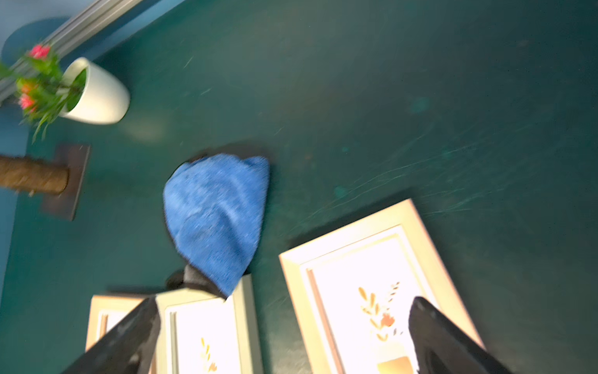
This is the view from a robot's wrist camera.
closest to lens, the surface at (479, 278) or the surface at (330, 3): surface at (479, 278)
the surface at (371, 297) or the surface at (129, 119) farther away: surface at (129, 119)
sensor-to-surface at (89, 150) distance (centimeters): 50.2
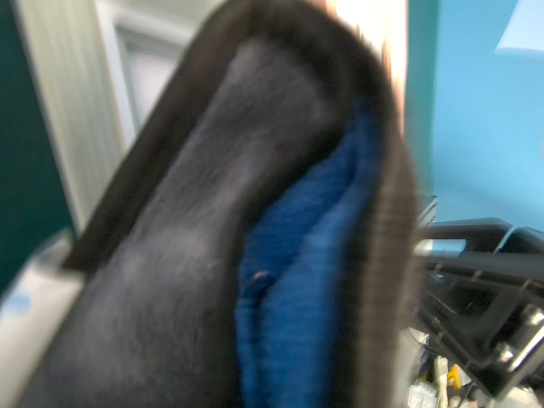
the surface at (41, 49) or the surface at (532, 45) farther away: surface at (532, 45)
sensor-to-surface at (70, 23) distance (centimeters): 7.8
